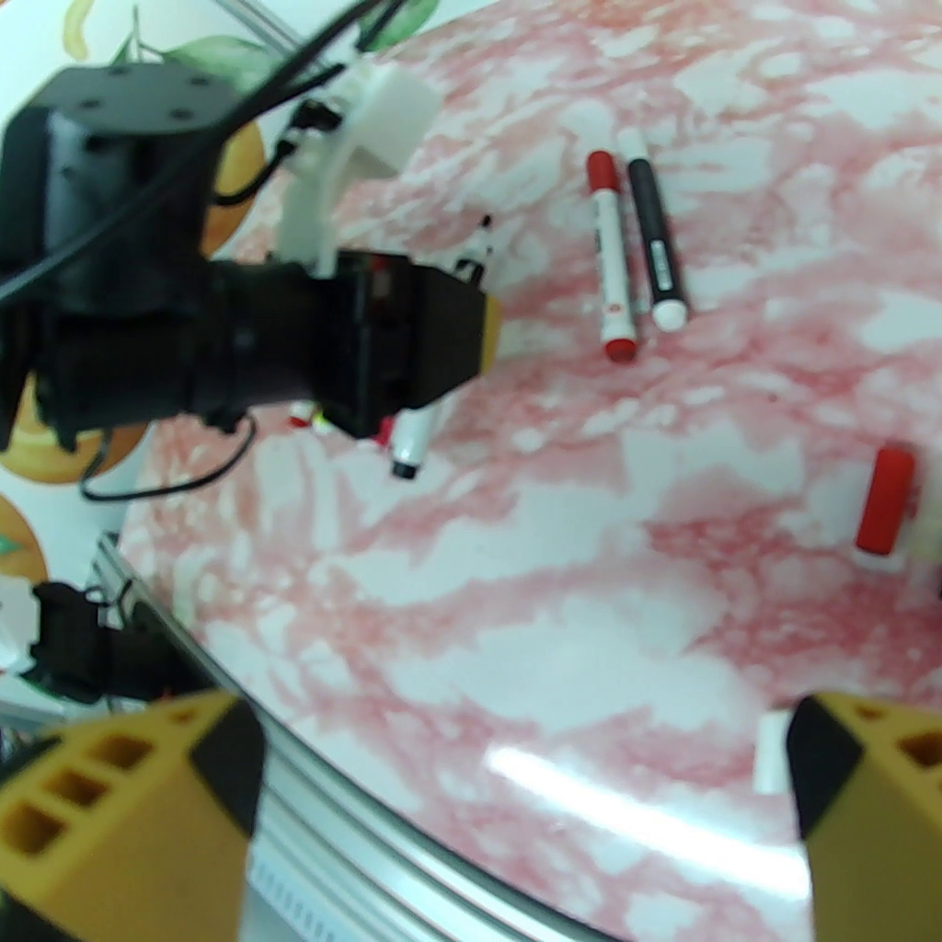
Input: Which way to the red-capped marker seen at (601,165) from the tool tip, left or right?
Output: right
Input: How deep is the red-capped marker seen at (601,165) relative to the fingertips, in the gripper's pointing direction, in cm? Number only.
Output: 30.8
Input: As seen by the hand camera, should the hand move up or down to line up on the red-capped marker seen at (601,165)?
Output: up
